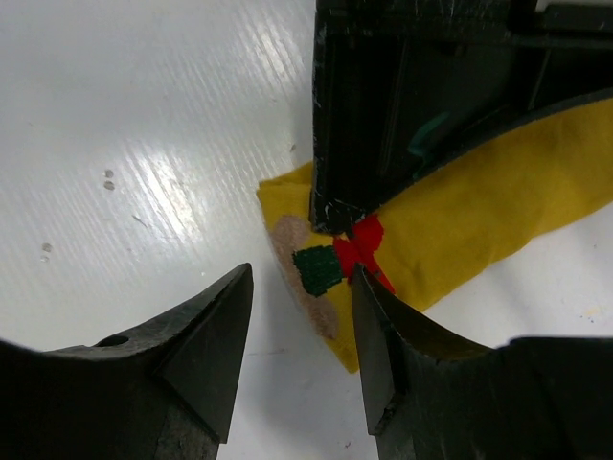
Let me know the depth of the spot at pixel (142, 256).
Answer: 16.9 cm
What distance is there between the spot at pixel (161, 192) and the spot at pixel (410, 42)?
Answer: 12.1 cm
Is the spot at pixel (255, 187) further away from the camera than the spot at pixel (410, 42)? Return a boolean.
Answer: true
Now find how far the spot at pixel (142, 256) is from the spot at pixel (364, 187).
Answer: 10.4 cm
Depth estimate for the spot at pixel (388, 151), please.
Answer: 12.7 cm
